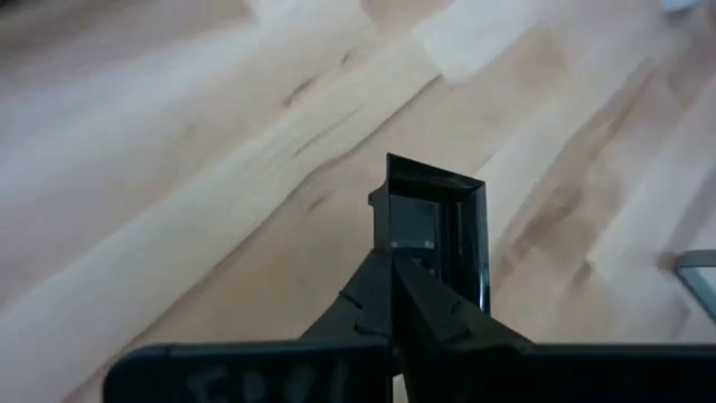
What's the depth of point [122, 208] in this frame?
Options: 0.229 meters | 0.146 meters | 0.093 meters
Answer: 0.146 meters
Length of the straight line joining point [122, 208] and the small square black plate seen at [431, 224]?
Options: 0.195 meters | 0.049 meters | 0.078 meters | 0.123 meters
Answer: 0.123 meters
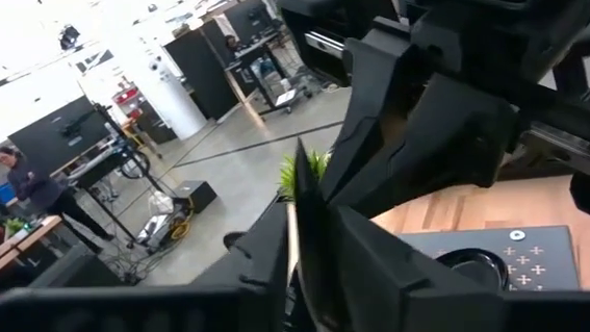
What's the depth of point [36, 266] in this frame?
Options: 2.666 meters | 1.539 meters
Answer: 2.666 meters
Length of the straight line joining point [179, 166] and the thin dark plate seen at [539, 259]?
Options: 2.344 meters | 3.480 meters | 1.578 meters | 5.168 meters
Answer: 5.168 meters
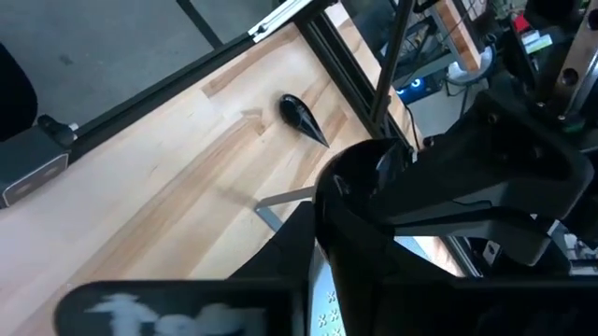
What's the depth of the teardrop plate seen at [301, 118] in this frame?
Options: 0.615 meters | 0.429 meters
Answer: 0.429 meters
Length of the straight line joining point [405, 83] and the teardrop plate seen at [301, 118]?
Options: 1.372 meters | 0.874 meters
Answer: 1.372 meters
